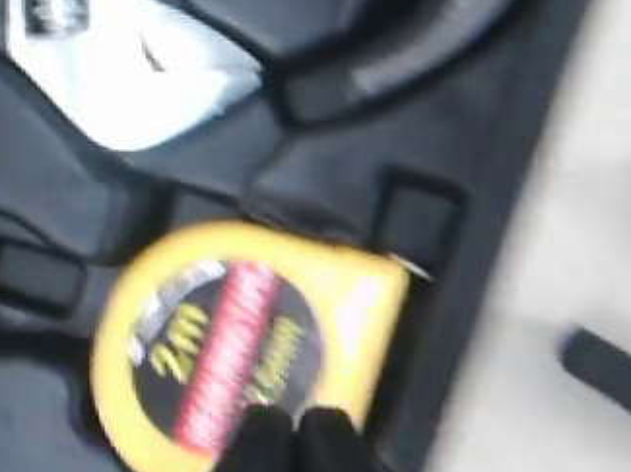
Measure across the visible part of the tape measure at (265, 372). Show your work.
Actual span ≈ 5.7 cm
Opposite edges: (104, 320), (368, 406)
Apparent span = sqrt((368 - 104)^2 + (406 - 320)^2) = 278 px
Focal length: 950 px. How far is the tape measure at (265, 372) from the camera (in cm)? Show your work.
Depth = focal length * actual span / apparent span = 950 * 5.7 / 278 = 19.5 cm
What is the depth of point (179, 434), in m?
0.194
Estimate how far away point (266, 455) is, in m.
0.100
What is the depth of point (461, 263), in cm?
19.2
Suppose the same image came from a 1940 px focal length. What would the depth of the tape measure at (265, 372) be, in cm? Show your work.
Depth = focal length * actual span / apparent span = 1940 * 5.7 / 278 = 39.8 cm
